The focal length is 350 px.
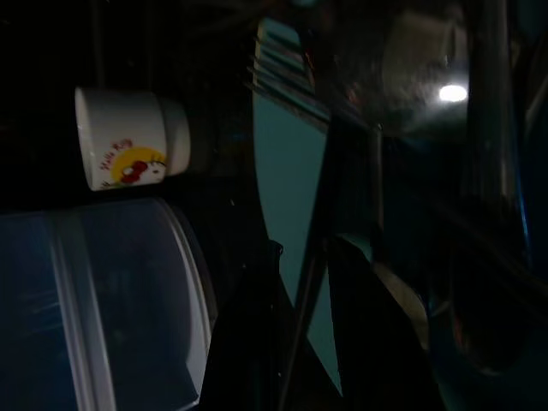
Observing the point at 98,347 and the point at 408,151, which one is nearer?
the point at 408,151

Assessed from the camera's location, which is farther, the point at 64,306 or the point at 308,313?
the point at 64,306

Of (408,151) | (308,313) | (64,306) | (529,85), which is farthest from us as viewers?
(64,306)

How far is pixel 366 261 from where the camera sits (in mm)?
88

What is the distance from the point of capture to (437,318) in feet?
0.316

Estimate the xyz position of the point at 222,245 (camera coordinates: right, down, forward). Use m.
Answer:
(-0.046, 0.036, 0.302)

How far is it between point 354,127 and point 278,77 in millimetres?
47

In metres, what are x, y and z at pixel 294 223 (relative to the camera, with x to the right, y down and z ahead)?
(0.008, 0.009, 0.149)

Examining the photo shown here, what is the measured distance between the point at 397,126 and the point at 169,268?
26.6 cm

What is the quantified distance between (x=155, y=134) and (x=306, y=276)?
8.10 inches

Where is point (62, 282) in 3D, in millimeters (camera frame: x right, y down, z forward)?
(-161, 60, 263)

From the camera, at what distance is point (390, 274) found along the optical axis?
108 mm

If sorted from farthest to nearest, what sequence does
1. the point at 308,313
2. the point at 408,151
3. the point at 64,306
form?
the point at 64,306
the point at 308,313
the point at 408,151

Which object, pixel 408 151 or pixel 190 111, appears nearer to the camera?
pixel 408 151

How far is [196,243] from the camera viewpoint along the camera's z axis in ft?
1.061

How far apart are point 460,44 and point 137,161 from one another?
25.7cm

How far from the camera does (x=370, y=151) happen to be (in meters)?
0.109

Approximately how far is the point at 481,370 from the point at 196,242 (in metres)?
0.268

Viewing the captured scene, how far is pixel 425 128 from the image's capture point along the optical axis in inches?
3.64

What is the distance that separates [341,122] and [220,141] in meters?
0.168

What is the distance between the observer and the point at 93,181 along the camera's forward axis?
0.281 meters

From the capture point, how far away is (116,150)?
0.272 m

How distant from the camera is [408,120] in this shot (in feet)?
0.311
